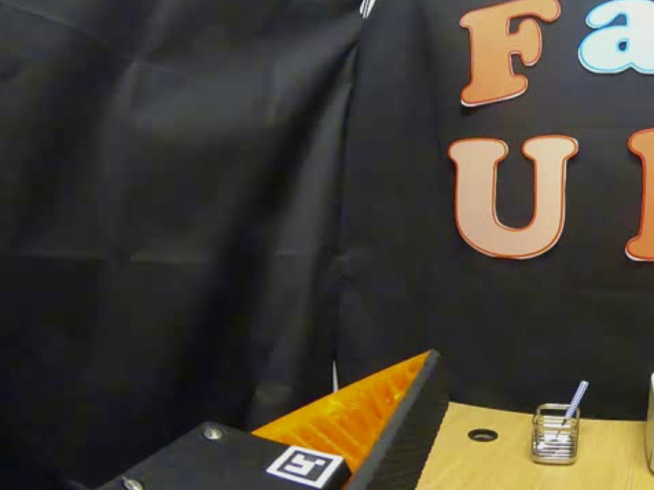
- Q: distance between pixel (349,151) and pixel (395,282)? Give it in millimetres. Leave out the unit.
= 379
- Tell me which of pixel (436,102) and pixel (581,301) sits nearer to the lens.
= pixel (581,301)
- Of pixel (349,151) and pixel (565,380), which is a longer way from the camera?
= pixel (349,151)
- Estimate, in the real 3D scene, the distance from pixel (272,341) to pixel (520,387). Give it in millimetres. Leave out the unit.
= 541
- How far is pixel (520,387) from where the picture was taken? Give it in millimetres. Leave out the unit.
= 850
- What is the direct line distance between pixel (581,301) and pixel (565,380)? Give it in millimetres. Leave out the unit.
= 199
